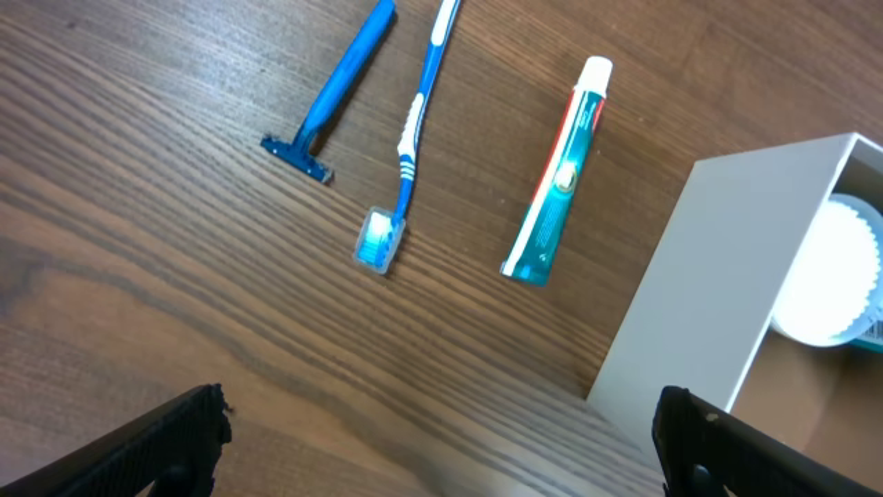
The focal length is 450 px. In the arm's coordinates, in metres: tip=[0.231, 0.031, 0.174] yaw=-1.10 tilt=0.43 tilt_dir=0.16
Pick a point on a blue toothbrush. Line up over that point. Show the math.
Blue toothbrush: at (384, 222)
Spot straight below the gripper: (398, 287)
Gap right in the image ≈ -0.010 m
Gap up in the image ≈ 0.040 m
Image right, in the arm's axes = (cos(yaw), sin(yaw)) = (cos(-1.10), sin(-1.10)) = (0.454, -0.891)
Image up, in the arm's axes = (-sin(yaw), cos(yaw)) = (0.891, 0.454)
Move = gap right × image right + gap up × image up = -0.010 × (0.454, -0.891) + 0.040 × (0.891, 0.454) = (0.031, 0.027) m
Target = tip + move = (0.231, 0.031) + (0.031, 0.027) = (0.262, 0.058) m
Distance to move = √(0.031² + 0.027²) = 0.041 m
Already lined up (within 0.02 m)? 0.041 ≥ 0.02, so no
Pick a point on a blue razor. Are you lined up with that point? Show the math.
Blue razor: at (293, 152)
Spot straight below the gripper: (398, 287)
Gap right in the image ≈ -0.062 m
Gap up in the image ≈ 0.080 m
Image right, in the arm's axes = (cos(yaw), sin(yaw)) = (cos(-1.10), sin(-1.10)) = (0.454, -0.891)
Image up, in the arm's axes = (-sin(yaw), cos(yaw)) = (0.891, 0.454)
Move = gap right × image right + gap up × image up = -0.062 × (0.454, -0.891) + 0.080 × (0.891, 0.454) = (0.043, 0.092) m
Target = tip + move = (0.231, 0.031) + (0.043, 0.092) = (0.274, 0.123) m
Distance to move = √(0.043² + 0.092²) = 0.102 m
Lined up (within 0.02 m)? 0.102 ≥ 0.02, so no
